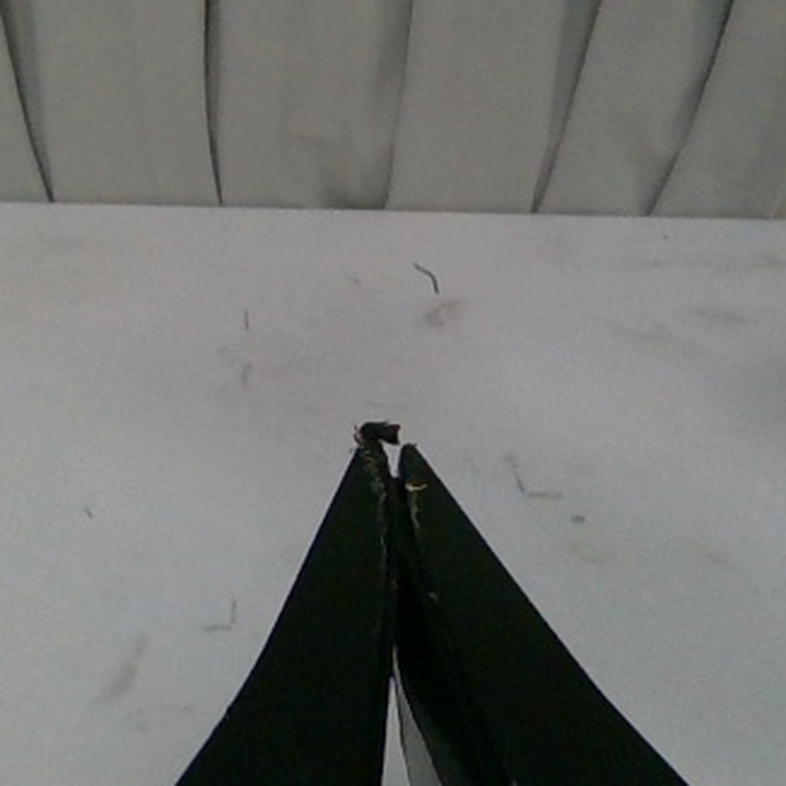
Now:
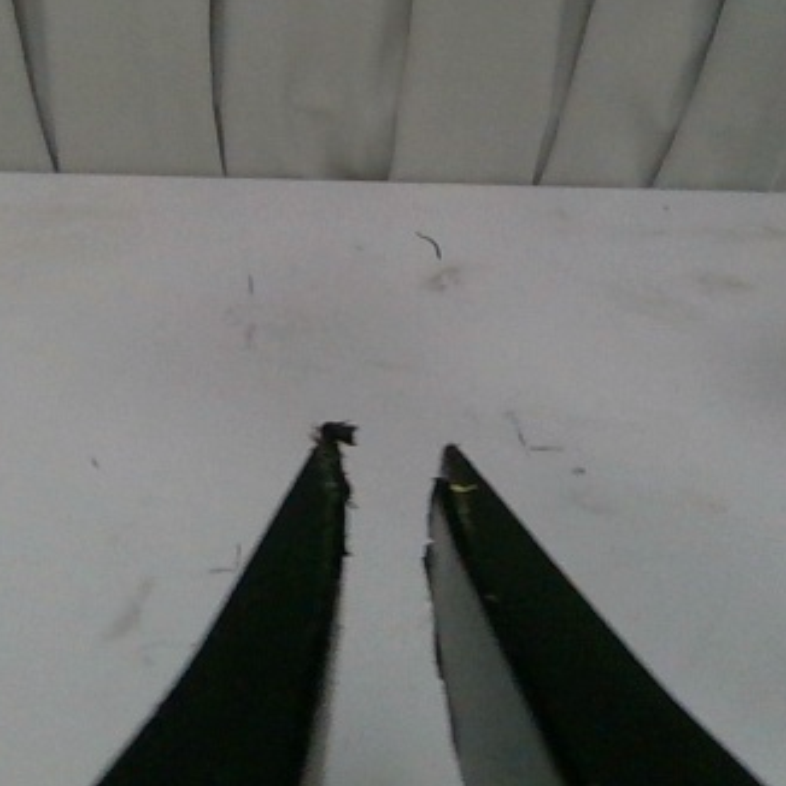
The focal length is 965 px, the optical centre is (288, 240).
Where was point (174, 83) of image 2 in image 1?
[169, 114]
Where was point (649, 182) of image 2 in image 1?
[648, 210]
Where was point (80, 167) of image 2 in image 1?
[75, 197]
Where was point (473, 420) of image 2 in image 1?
[470, 464]
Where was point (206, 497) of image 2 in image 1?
[200, 549]
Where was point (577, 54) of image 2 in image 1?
[575, 85]
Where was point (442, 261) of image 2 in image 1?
[439, 295]
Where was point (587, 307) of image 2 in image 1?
[585, 343]
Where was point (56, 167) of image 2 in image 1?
[51, 197]
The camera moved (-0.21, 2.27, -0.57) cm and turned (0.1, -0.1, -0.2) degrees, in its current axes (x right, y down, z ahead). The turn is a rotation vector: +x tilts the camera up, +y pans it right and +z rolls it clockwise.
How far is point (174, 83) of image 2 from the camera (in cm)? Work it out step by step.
Same point in image 1: (169, 114)
Lens distortion: small
Without the rotation = (169, 114) rotated by (-0.1, 0.1, 0.2) degrees = (171, 115)
Shift in y = 115 − 83 = 32 px
Pixels from centre = 115 − 240 = -125 px
Depth = (focal length × move down − pixels from centre × move ahead) / shift = (965 × 2.27 − (-125) × (-0.57)) / 32 = (2190.55 − 71.25) / 32 = 2119.3 / 32 = 66.2 cm
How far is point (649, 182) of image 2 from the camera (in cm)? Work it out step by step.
Same point in image 1: (648, 210)
Lens distortion: small
Without the rotation = (648, 210) rotated by (-0.1, 0.1, 0.2) degrees = (650, 213)
Shift in y = 213 − 182 = 31 px
Pixels from centre = 213 − 240 = -27 px
Depth = (focal length × move down − pixels from centre × move ahead) / shift = (965 × 2.27 − (-27) × (-0.57)) / 31 = (2190.55 − 15.39) / 31 = 2175.16 / 31 = 70.2 cm
